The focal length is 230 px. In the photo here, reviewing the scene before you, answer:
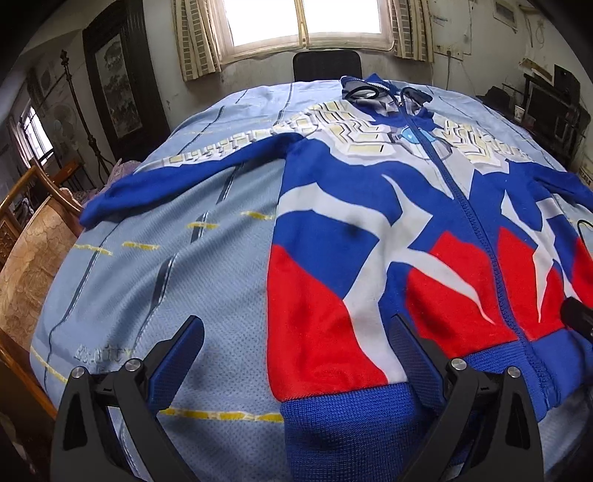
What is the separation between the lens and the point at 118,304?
0.129 metres

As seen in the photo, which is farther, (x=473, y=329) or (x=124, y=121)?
(x=124, y=121)

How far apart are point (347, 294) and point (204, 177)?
0.204 m

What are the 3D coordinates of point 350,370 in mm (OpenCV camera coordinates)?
(22, 49, 85)

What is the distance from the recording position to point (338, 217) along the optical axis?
0.529ft

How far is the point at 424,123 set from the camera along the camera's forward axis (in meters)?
0.269

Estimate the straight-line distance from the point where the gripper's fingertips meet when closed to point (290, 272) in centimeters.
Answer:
2.3

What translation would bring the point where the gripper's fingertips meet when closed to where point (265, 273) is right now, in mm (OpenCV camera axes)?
(-20, -21, 13)

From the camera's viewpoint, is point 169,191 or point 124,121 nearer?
point 169,191

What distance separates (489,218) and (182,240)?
0.261m

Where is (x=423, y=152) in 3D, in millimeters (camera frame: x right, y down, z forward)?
(150, -118, 223)

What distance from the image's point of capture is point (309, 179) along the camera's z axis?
0.199 m

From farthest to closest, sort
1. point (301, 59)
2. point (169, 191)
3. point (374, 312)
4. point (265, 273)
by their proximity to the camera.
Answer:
point (301, 59) > point (169, 191) > point (265, 273) > point (374, 312)

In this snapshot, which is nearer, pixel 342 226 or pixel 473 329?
pixel 473 329

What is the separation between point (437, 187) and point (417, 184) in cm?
2.2

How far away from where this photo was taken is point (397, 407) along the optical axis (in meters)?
0.069

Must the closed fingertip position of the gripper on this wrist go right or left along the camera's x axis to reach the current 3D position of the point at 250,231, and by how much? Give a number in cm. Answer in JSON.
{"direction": "left", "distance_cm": 3.5}

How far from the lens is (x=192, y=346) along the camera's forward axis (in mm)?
93

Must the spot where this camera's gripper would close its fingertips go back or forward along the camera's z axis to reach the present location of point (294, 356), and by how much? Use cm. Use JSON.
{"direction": "back", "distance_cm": 3.9}

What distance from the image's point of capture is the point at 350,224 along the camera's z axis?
0.153m

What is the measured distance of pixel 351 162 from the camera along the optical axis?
8.55 inches

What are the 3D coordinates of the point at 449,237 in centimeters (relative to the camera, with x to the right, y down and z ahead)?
(11.1, -1.1, 14.1)

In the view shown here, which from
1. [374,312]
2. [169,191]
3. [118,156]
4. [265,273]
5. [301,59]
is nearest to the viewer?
[374,312]

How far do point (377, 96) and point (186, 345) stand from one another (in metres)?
0.463

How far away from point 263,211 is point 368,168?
0.363 feet

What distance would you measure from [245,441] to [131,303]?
0.114 m

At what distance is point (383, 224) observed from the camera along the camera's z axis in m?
0.144
